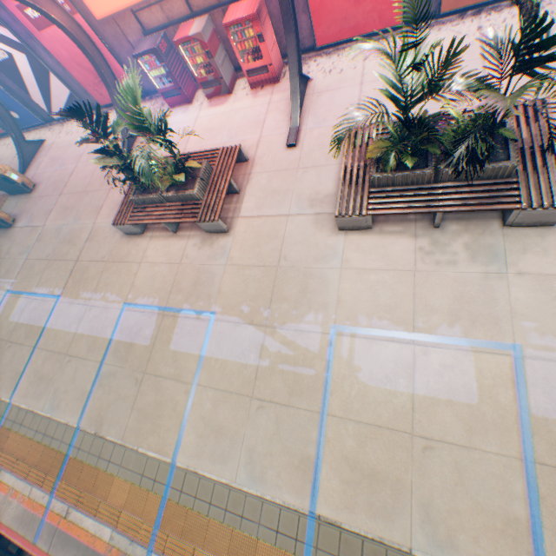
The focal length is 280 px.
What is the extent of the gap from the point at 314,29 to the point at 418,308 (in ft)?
30.4

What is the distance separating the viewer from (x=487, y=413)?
4422mm

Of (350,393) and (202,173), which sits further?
(202,173)

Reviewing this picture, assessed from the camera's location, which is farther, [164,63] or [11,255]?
[11,255]

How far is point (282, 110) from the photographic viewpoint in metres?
9.04

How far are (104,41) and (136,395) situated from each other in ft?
41.8

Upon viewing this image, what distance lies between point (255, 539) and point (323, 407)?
247 cm

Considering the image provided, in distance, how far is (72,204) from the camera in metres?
11.2

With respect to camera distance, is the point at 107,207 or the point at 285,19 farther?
the point at 107,207

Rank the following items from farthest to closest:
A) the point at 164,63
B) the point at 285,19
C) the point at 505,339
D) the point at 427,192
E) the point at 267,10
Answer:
1. the point at 164,63
2. the point at 267,10
3. the point at 285,19
4. the point at 427,192
5. the point at 505,339

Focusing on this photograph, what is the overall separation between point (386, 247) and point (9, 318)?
12.4 meters

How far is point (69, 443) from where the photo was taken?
22.6 ft

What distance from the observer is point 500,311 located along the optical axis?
193 inches

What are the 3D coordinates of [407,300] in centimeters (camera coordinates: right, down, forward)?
(255, 44, 550)

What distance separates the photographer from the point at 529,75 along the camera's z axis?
3.89m

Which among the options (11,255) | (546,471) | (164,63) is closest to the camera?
(546,471)

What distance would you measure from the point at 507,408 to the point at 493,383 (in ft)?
1.26

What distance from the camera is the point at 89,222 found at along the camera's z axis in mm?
10266

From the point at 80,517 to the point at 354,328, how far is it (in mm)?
7204

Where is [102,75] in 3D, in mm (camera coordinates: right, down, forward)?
(-6326, -7331, 10047)

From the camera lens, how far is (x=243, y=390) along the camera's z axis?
5.89 m

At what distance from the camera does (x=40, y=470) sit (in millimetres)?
6828

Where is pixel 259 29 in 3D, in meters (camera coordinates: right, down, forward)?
(-0.56, -7.40, 8.29)
